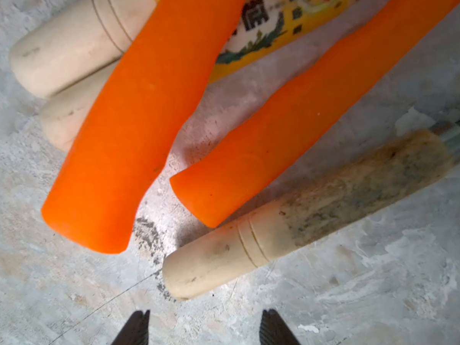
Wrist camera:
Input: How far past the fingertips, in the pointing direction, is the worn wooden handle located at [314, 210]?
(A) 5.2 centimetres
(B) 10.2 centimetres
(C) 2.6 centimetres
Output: (C)
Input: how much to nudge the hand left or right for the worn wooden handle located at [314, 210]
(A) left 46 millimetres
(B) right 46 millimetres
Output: (B)
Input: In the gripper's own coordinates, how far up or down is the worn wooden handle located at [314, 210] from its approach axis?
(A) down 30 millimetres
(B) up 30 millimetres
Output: (B)
